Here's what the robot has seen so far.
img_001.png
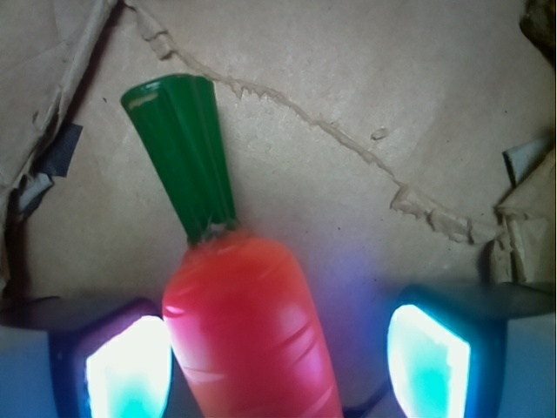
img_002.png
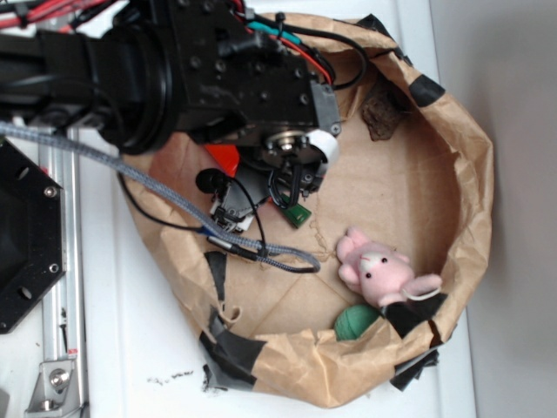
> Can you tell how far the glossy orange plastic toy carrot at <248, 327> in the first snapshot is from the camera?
about 52 millimeters
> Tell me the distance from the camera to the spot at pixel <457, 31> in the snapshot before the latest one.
about 63 millimeters
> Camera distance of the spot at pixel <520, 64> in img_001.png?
about 63 millimeters
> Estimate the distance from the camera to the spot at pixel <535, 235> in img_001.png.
about 64 millimeters
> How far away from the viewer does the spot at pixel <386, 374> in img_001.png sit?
about 71 millimeters
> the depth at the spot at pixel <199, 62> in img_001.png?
about 65 millimeters
